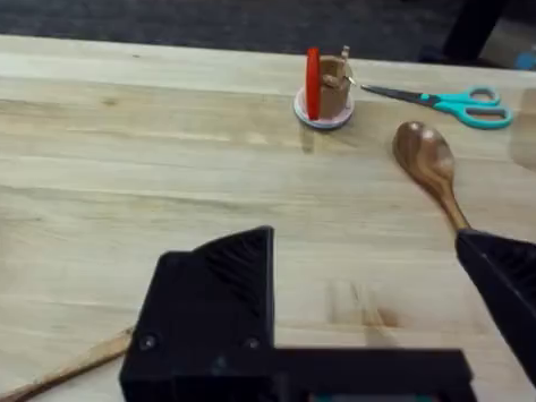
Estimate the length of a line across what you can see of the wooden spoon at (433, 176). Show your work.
Real size: about 5.4 cm
Edges: (422, 186), (454, 160)
Size in the image = sqrt((454 - 422)^2 + (186 - 160)^2) = 41 px
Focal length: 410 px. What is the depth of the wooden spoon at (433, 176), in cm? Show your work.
Depth = focal length * real size / size in the image = 410 * 5.4 / 41 = 54.0 cm
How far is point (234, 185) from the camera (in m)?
0.513
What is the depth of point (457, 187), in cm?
52.1
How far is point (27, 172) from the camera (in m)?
0.515
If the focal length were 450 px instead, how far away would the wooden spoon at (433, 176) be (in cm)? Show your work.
Depth = focal length * real size / size in the image = 450 * 5.4 / 41 = 59.3 cm
